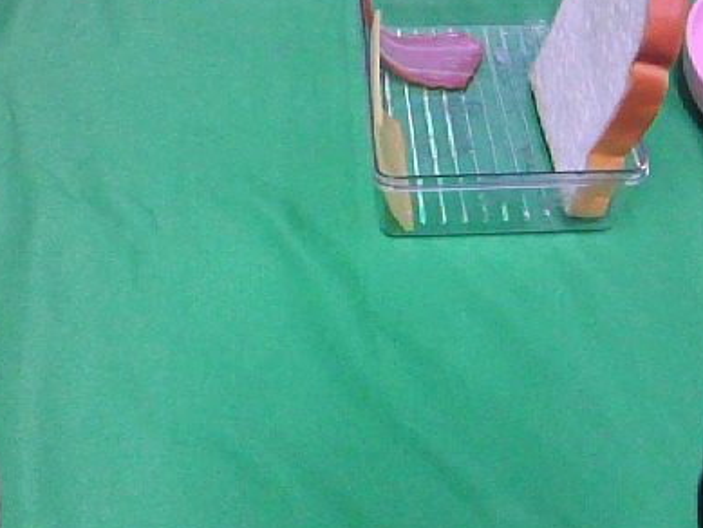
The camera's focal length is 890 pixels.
does the white bread at 609,51 fall within 8 inches of gripper tips
Return a boolean. -> false
